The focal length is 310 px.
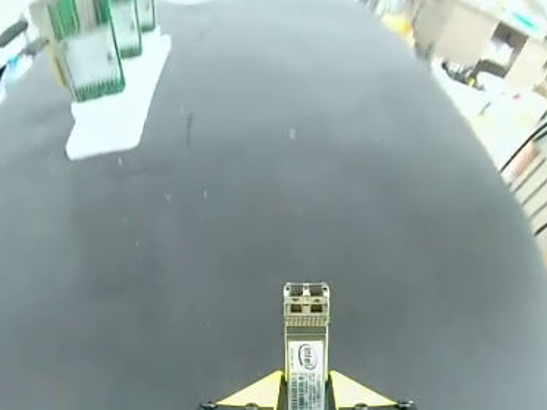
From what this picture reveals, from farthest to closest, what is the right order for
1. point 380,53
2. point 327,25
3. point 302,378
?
point 327,25 > point 380,53 > point 302,378

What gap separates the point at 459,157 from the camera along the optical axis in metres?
0.284

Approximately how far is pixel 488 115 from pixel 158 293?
227.0cm

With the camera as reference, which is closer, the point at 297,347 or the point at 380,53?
the point at 297,347

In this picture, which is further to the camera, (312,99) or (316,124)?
(312,99)

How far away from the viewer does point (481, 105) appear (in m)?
1.623

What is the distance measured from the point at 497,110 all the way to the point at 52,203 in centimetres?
235.2

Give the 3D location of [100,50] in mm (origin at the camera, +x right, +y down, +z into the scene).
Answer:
(-149, -139, 213)

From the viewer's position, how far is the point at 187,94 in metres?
0.311

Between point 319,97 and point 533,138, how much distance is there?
0.522 metres

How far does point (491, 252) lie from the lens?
0.700 ft

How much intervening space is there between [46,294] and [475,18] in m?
2.268

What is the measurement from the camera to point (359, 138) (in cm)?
28.1

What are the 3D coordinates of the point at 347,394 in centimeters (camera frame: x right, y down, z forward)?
(2.3, 6.0, 8.3)

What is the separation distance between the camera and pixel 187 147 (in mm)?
260

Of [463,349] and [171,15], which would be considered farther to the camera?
[171,15]

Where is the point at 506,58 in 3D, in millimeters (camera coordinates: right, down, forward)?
(1666, -1216, 1647)

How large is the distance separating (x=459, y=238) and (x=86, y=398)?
0.294 metres

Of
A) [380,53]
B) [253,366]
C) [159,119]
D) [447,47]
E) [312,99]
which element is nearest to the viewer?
[253,366]

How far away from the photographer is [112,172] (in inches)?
9.54

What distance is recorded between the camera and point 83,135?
26.6cm

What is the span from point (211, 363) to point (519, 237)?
28.7cm

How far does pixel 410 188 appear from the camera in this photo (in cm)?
24.7
